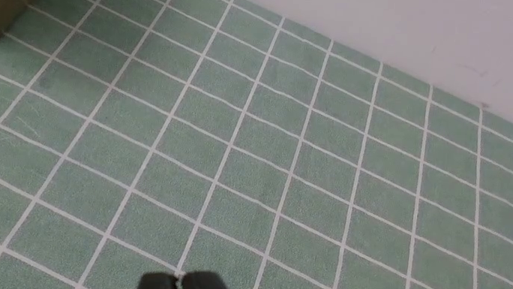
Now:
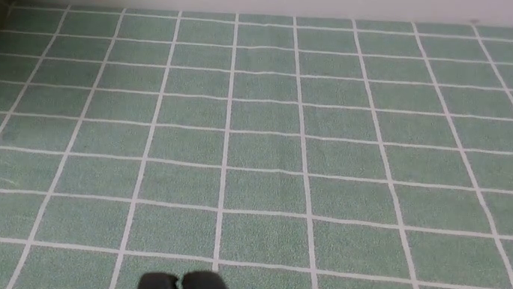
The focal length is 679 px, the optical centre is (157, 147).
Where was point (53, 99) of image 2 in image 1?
[93, 55]
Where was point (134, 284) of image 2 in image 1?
[107, 269]
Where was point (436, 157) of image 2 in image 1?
[390, 234]
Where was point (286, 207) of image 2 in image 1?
[250, 241]
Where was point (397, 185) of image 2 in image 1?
[347, 250]
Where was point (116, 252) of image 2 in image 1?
[102, 234]
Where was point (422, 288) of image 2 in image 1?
out of view
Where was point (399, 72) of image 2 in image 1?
[397, 136]
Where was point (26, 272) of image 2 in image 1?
[25, 227]
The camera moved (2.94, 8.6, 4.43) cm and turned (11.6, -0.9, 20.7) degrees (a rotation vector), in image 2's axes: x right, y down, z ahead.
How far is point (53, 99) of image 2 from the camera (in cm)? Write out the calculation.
In image 1: (93, 55)
Lens distortion: small
With the camera's turn undone = (93, 55) rotated by (-11.6, 0.9, -20.7) degrees = (100, 217)
Shift in y = 217 − 99 = 118 px
Pixels from centre = 217 − 147 = 70 px
Depth = (focal length × move down − pixels from centre × move ahead) ÷ shift = (679 × 8.6 − 70 × 4.43) ÷ 118 = (5839.4 − 310.1) ÷ 118 = 5529.3 ÷ 118 = 46.9 cm
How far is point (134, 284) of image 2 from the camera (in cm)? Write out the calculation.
In image 1: (107, 269)
Lens distortion: small
With the camera's turn undone = (107, 269) rotated by (-11.6, 0.9, -20.7) degrees = (190, 424)
Shift in y = 424 − 284 = 140 px
Pixels from centre = 424 − 147 = 277 px
Depth = (focal length × move down − pixels from centre × move ahead) ÷ shift = (679 × 8.6 − 277 × 4.43) ÷ 140 = (5839.4 − 1227.11) ÷ 140 = 4612.29 ÷ 140 = 32.9 cm
